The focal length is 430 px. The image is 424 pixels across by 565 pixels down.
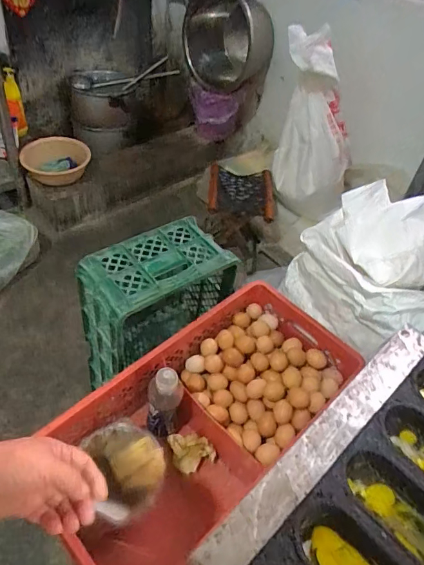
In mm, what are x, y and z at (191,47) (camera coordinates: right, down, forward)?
(-109, -1209, 2179)

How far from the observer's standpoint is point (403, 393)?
0.637 metres

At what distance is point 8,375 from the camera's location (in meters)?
1.474

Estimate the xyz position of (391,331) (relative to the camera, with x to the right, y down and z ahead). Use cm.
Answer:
(37.0, 10.0, 90.9)

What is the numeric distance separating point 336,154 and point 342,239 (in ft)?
2.899

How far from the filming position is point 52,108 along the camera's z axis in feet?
6.680

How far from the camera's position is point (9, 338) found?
150.6 centimetres

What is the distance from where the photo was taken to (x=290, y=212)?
1.878m

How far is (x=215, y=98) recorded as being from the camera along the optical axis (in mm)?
2121

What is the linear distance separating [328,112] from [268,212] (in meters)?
0.442

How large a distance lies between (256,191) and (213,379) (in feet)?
3.120

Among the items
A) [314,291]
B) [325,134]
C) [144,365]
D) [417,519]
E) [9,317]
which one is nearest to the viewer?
[417,519]

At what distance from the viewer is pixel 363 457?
0.571 m

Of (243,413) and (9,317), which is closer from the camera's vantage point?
(243,413)

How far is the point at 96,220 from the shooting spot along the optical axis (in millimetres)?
1941

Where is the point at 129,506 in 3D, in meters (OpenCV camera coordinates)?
(-0.147, 0.398, 0.773)

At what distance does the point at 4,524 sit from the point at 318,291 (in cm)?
99.6

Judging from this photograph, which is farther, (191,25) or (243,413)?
(191,25)

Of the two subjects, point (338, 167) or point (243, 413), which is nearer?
point (243, 413)

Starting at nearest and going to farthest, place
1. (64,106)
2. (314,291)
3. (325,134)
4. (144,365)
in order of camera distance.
(144,365) < (314,291) < (325,134) < (64,106)

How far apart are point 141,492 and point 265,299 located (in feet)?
1.749

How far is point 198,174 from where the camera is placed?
2282 mm

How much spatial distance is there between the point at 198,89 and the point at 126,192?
61.5cm
